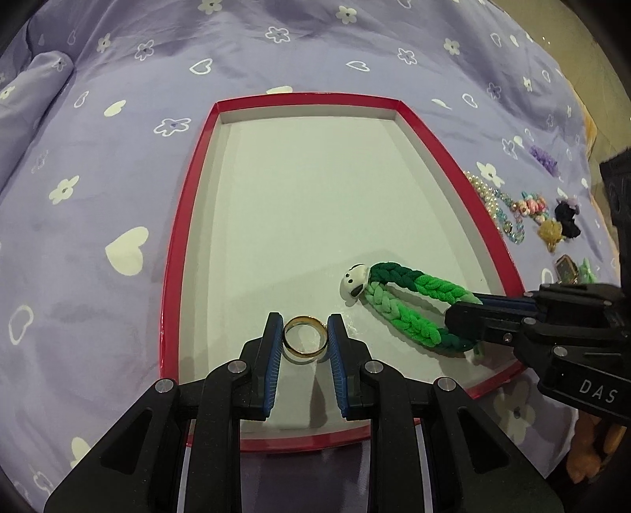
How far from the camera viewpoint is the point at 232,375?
7.3 cm

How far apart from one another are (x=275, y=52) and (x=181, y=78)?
0.15 meters

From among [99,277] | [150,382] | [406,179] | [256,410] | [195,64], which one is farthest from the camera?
[195,64]

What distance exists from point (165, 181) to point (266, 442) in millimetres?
193

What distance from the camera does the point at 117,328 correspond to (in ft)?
0.36

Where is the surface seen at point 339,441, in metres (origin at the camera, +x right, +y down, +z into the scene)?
(0.014, 0.075, 0.079)

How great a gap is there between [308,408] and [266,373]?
0.154 ft

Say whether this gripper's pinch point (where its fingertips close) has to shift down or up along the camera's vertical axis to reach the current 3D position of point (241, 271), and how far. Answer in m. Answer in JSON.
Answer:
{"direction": "up", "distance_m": 0.028}

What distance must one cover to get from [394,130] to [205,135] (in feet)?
0.65

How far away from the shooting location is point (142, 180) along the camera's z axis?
6.58 inches

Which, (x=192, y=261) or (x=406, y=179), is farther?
(x=406, y=179)

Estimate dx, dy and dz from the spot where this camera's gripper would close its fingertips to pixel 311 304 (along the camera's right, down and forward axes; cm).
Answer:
(0.4, -1.0, 0.4)

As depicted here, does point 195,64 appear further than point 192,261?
Yes

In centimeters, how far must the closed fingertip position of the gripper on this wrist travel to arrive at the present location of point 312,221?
6.9

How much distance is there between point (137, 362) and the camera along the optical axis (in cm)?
10.4

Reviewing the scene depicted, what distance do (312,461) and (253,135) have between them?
0.842ft

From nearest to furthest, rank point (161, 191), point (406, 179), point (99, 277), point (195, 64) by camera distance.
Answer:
point (99, 277) → point (161, 191) → point (406, 179) → point (195, 64)

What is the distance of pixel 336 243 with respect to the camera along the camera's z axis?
0.509ft

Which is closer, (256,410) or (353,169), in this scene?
(256,410)

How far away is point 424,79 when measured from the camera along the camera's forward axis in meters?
0.30

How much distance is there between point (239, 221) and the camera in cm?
15.9

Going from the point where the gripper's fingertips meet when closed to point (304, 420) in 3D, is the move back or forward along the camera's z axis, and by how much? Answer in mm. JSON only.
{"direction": "back", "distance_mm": 29}

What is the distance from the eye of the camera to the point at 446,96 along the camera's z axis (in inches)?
11.60

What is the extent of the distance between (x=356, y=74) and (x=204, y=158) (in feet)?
0.87

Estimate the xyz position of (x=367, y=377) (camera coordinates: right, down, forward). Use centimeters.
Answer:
(2.1, 3.9, 7.3)

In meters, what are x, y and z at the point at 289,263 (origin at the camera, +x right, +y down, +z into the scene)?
(-0.009, 0.002, 0.146)

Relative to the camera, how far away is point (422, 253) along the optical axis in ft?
0.51
